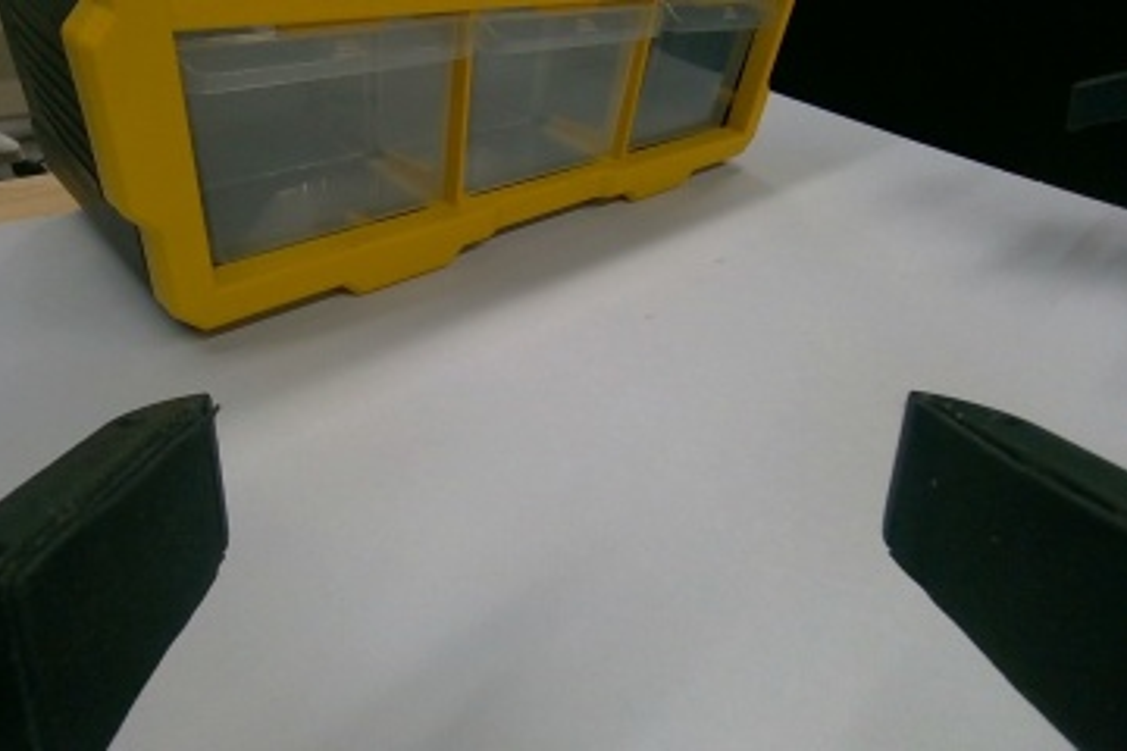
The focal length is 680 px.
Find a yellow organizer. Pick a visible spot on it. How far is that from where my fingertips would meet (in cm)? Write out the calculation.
Where the fingertips would meet: pixel (541, 420), depth ≈ 11.4 cm
Yellow organizer: pixel (314, 142), depth ≈ 25.4 cm
Ahead = object depth − fingertip depth = 25.4 − 11.4 = 14.0 cm
Right of the fingertips ≈ -7.3 cm
Down from the fingertips ≈ -9.5 cm
Distance = √(ahead² + right² + down²) = √(14.0² + (-7.3)² + (-9.5)²) = 18.4 cm
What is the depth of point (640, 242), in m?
0.359
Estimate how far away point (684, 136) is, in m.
0.427
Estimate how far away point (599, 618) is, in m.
0.184
